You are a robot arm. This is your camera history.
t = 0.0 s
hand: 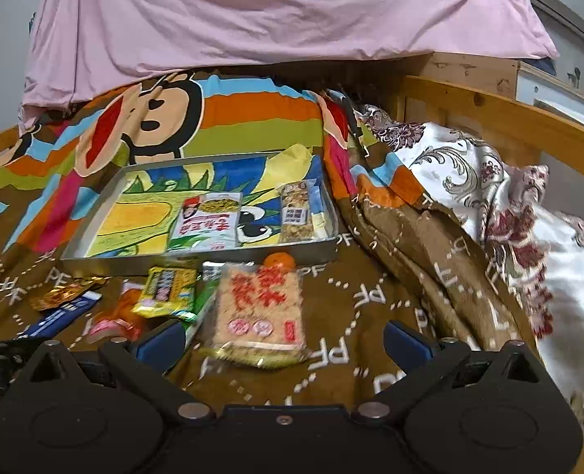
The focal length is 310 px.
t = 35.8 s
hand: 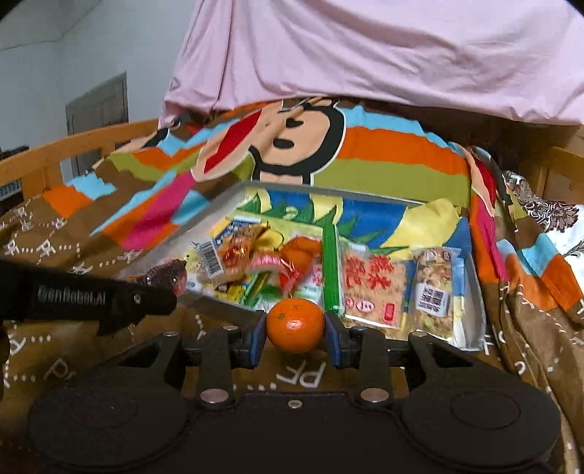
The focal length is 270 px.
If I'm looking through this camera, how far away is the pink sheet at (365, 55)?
about 0.505 m
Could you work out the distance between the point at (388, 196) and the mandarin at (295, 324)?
about 0.335 m
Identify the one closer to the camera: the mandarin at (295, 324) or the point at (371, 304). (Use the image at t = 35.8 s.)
the mandarin at (295, 324)
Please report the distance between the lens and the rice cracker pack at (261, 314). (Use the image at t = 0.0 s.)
about 0.233 m
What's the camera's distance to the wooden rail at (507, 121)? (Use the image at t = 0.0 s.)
about 0.342 m
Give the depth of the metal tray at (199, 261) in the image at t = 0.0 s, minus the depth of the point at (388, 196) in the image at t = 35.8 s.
-0.086 m
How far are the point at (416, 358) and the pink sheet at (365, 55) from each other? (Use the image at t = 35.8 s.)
about 0.668 m
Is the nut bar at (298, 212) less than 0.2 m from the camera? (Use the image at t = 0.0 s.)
no
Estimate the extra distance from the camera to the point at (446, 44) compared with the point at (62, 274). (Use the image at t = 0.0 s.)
about 0.193 m
